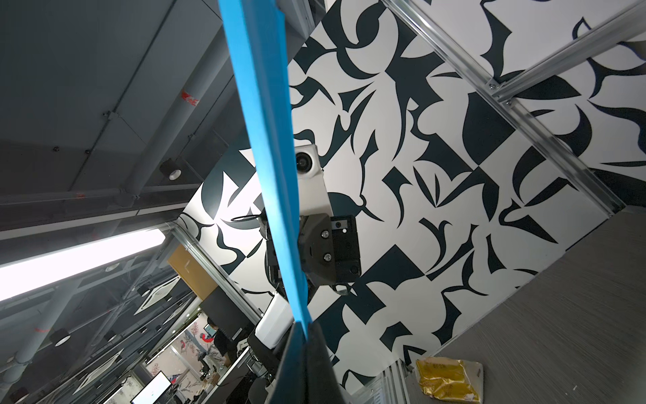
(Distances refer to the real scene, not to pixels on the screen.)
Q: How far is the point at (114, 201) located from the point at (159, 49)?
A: roughly 143.7 centimeters
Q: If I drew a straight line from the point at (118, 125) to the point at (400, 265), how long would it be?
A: roughly 297.5 centimeters
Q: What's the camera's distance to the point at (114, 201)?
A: roughly 218.1 centimeters
